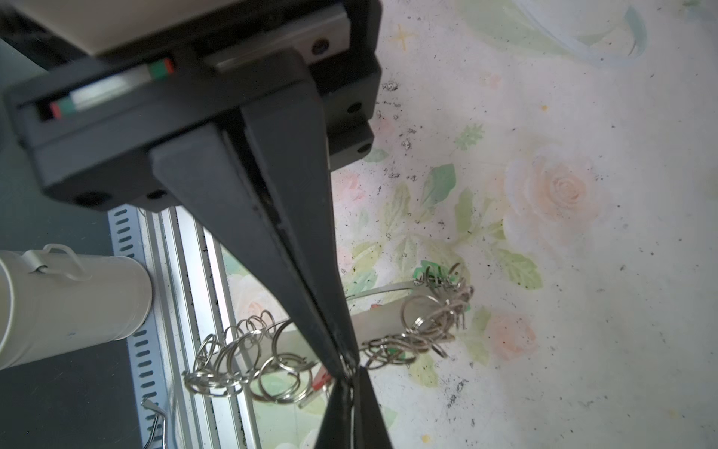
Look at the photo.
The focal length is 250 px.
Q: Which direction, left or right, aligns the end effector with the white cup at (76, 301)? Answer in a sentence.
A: That's left.
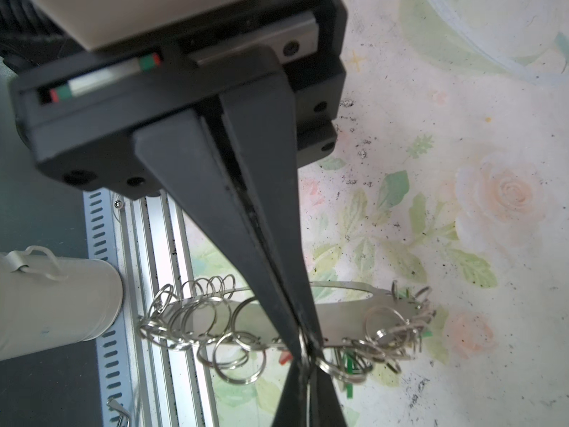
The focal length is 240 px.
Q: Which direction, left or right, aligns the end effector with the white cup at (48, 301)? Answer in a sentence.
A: That's left.
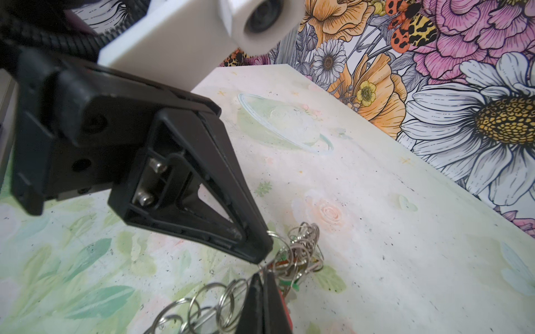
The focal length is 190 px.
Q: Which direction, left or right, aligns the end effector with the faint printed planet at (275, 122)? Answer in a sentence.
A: That's right.
